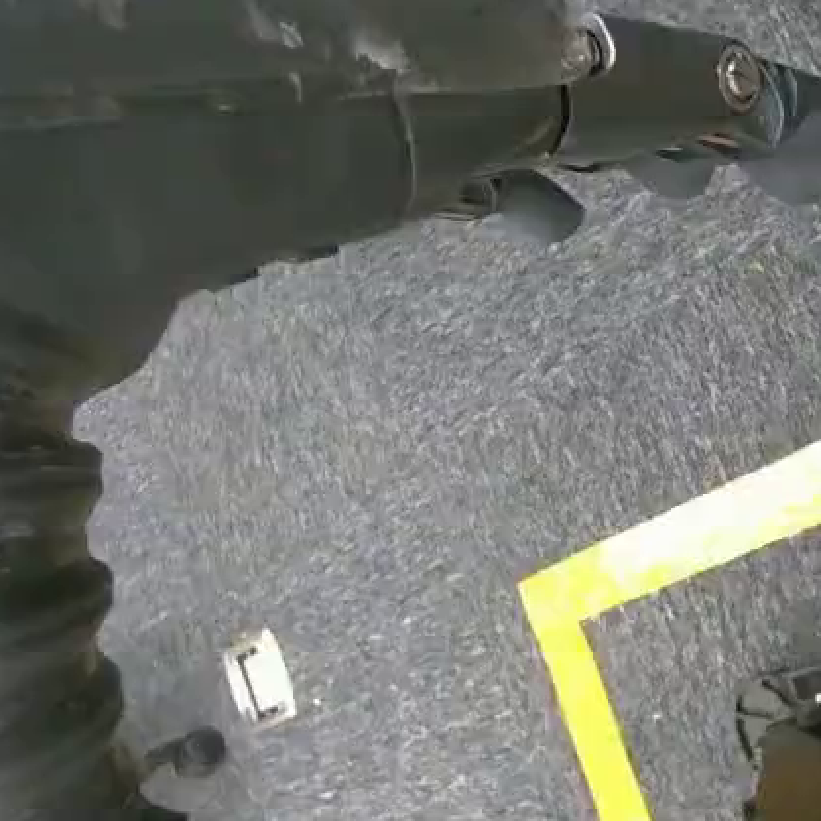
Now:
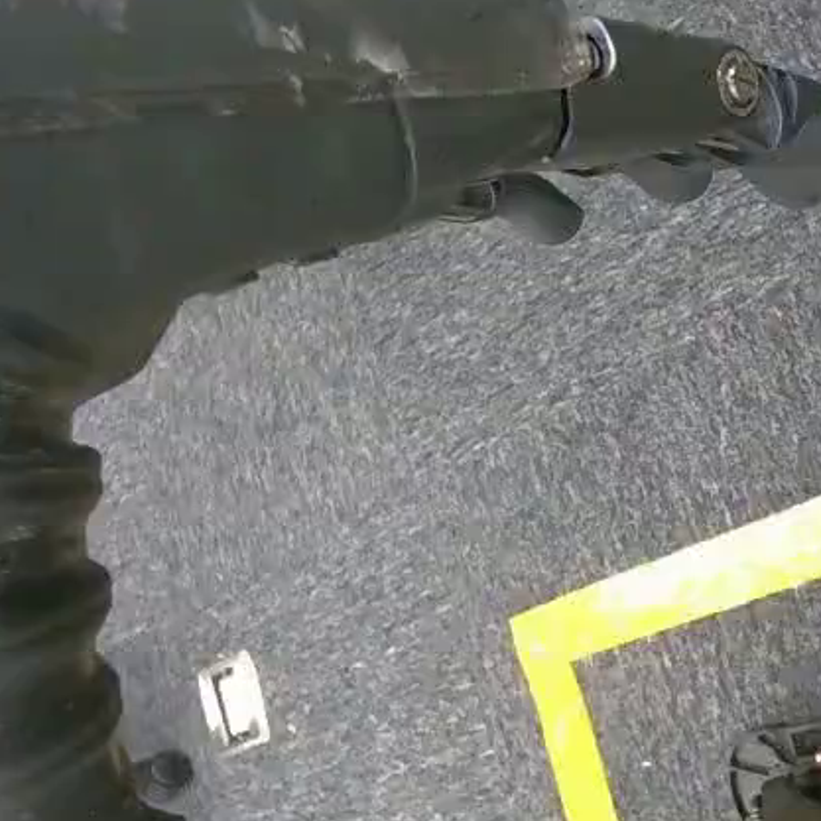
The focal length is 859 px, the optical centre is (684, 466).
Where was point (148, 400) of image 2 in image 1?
[156, 392]
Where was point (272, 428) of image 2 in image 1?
[277, 411]
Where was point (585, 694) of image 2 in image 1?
[594, 651]
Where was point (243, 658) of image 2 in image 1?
[265, 637]
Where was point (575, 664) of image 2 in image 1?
[584, 623]
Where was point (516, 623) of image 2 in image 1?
[525, 587]
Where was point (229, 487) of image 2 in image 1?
[240, 472]
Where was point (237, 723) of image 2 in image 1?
[264, 699]
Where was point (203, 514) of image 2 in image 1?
[217, 500]
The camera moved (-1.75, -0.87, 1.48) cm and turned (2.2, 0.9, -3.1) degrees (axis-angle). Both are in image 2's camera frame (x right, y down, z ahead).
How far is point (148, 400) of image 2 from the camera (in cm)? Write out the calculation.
Match in image 1: (156, 392)
Lens distortion: small
Corrected for the turn = (156, 392) rotated by (-2.2, -0.9, 3.1) degrees = (143, 396)
Shift in x = 143 − 148 = -5 px, too small to triangulate
Depth by eye ≈ 117.2 cm
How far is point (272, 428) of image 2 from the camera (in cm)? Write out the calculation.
Match in image 1: (277, 411)
Lens distortion: small
Corrected for the turn = (277, 411) rotated by (-2.2, -0.9, 3.1) degrees = (264, 421)
Shift in x = 264 − 272 = -8 px, too small to triangulate
Depth by eye ≈ 103.1 cm
